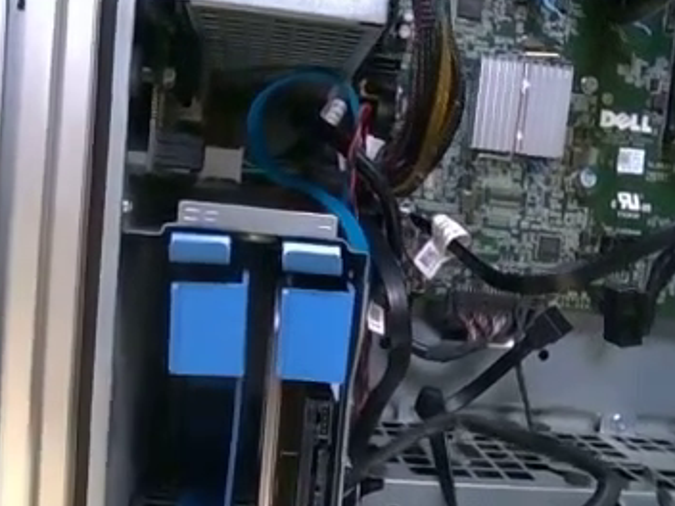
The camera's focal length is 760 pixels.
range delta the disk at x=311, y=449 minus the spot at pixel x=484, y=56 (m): -0.13
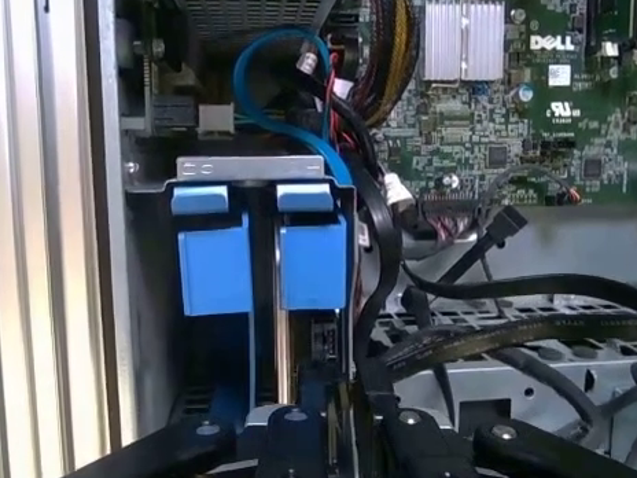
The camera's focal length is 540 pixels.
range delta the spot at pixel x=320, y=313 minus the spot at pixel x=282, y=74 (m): -0.06
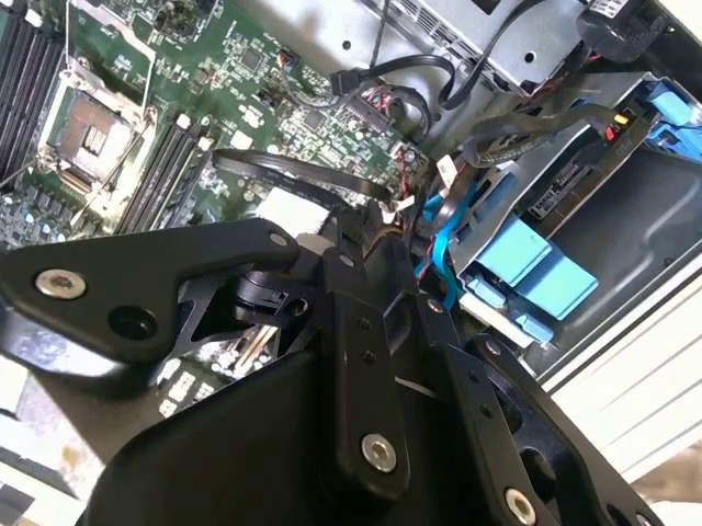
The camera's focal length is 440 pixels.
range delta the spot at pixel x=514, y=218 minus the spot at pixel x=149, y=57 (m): -0.08
